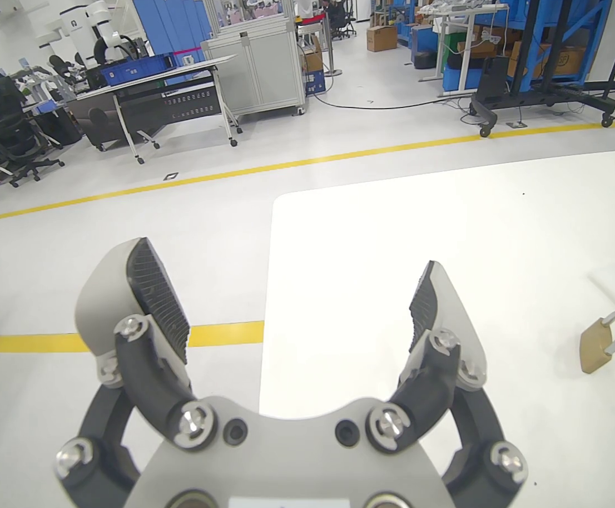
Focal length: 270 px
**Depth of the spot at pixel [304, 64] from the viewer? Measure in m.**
The camera is 3.209 metres from the spot at pixel [304, 64].

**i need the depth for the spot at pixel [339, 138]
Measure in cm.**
About 239.3 centimetres from the camera.

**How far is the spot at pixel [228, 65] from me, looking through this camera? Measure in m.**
2.676 metres or so.

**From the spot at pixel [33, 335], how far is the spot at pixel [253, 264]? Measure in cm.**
131.3 centimetres

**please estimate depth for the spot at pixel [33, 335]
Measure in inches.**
Around 52.6 inches.

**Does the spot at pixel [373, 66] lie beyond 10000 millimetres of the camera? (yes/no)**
No

